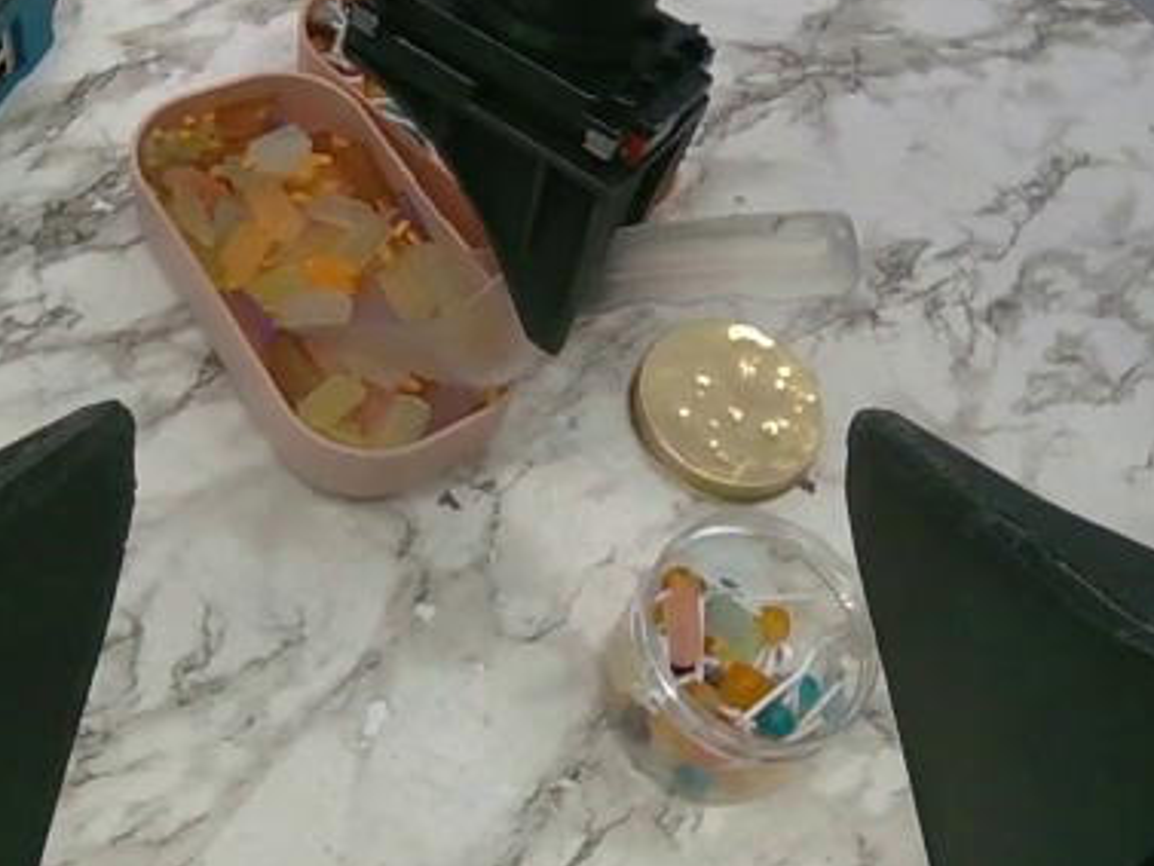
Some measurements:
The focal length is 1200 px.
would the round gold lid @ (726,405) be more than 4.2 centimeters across yes
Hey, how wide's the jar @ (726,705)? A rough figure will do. approximately 9 centimeters
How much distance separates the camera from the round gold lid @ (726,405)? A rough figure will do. approximately 51 centimeters
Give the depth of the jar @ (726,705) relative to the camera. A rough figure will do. approximately 41 centimeters
